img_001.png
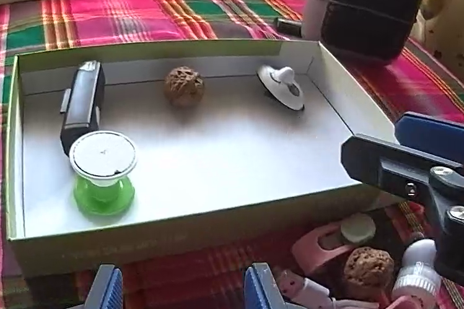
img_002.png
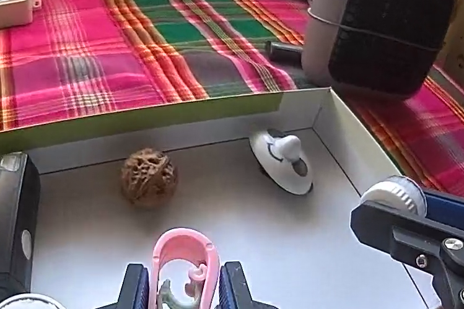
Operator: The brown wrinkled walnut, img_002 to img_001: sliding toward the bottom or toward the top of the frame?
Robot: toward the top
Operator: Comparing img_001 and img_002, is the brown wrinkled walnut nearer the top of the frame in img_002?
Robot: no
